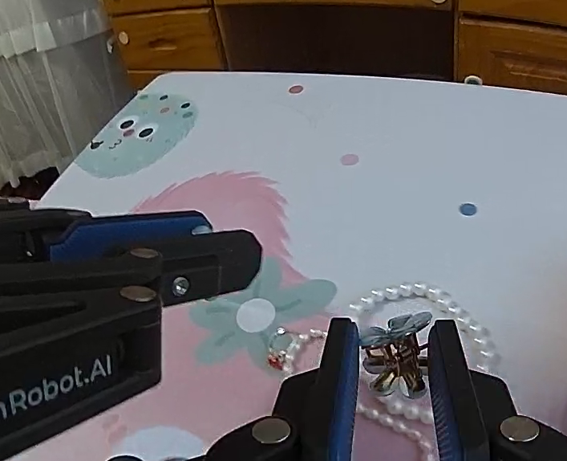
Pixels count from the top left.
### Give the depth of point 496,156 relative to the camera. I need it in inches.
12 inches

### How far is point 482,98 away from point 54,446, in inches?
15 inches

### What's the distance to point 214,30 from the camera position, in inches?
40 inches

### Along the viewing direction, how far away is point 556,451, in inches?
2 inches

### Depth reading at point 58,151, in inches?
57 inches

